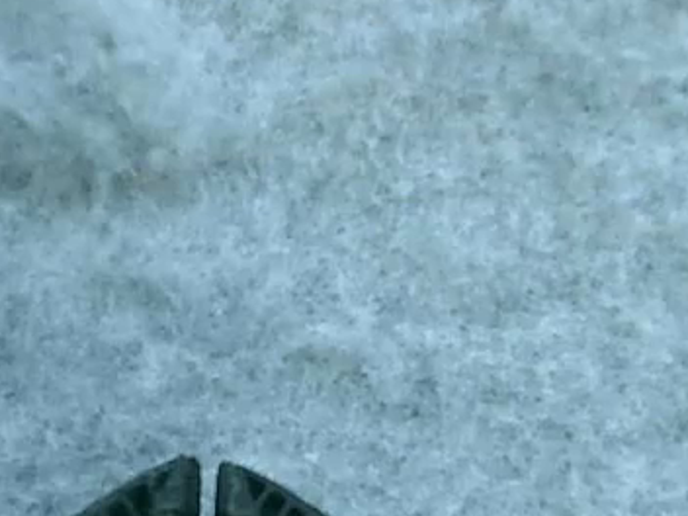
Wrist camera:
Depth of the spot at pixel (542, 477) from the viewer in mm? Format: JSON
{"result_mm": 138}
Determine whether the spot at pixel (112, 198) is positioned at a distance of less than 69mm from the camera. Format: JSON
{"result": false}
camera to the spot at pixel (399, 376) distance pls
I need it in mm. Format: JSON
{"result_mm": 138}
